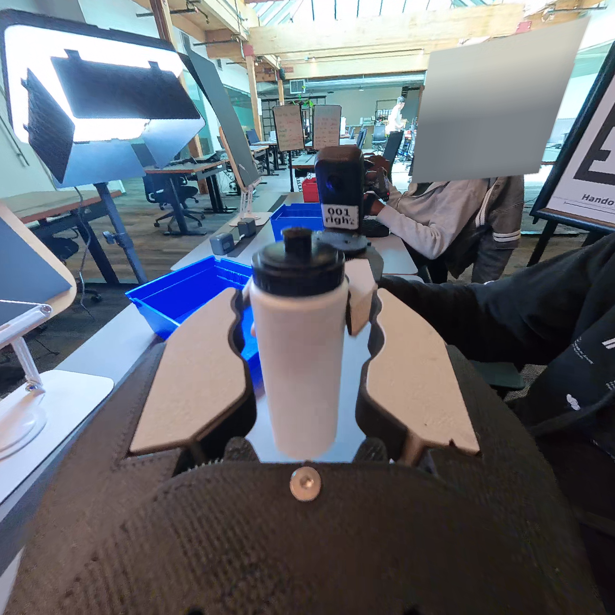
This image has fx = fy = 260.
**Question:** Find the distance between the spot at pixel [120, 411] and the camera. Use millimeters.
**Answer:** Roughly 67 millimeters

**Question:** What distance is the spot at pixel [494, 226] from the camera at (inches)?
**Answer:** Roughly 34.8 inches

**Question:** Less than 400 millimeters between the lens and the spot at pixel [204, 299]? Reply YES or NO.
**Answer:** NO

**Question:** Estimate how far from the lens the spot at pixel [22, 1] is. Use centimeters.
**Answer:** Roughly 367.1 centimeters

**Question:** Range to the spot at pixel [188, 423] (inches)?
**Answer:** Roughly 2.5 inches

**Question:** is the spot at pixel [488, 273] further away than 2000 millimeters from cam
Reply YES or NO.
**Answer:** NO

